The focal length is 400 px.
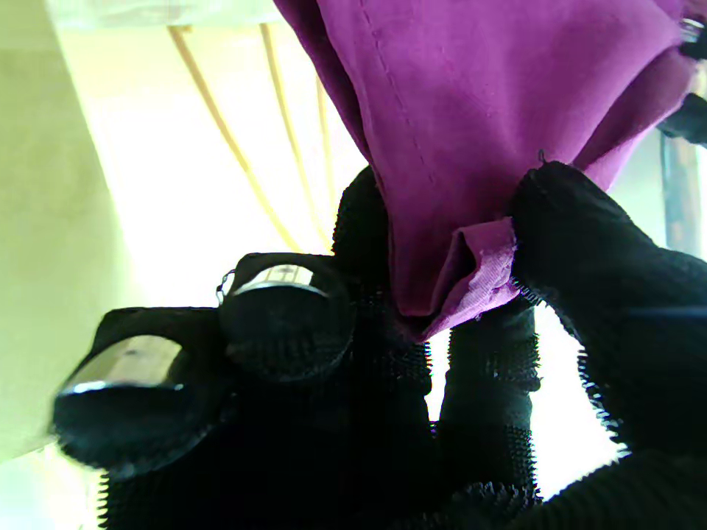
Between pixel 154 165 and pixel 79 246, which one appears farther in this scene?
pixel 154 165

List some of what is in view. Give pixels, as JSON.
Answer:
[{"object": "shorts", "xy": [473, 272]}]

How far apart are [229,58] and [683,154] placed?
1625 mm

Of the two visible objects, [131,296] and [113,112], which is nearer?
[131,296]

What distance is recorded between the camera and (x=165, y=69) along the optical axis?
442 millimetres

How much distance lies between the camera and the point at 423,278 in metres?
0.11

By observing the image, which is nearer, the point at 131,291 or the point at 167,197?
the point at 131,291

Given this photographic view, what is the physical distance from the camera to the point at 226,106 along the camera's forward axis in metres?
0.47

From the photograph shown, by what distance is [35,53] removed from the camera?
0.588ft

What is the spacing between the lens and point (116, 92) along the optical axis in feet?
1.40

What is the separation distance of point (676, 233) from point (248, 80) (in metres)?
1.62

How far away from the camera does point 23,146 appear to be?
6.90 inches

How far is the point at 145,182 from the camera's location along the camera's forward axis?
17.32 inches

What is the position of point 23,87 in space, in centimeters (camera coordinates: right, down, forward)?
(-13.8, -7.5, 17.7)

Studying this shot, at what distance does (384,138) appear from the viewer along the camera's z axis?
0.11 metres

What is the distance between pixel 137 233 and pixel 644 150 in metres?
0.98

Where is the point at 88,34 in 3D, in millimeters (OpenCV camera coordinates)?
(-245, -215, 390)

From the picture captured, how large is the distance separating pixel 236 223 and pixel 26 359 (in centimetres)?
32.2
